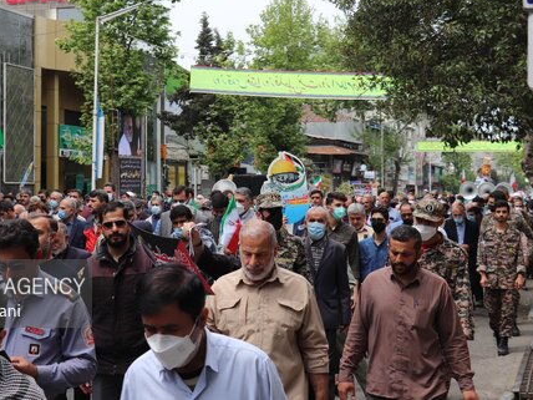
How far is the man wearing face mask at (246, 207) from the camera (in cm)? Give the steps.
Opposite edges: (242, 187), (247, 220)
Real span ≈ 32.0 cm
Span in pixels = √((247 − 242)² + (220 − 187)²) = 33 px
Focal length ≈ 1050 px
Depth = focal length × real span ÷ span in pixels = 1050 × 32.0 ÷ 33 = 1018.2 cm
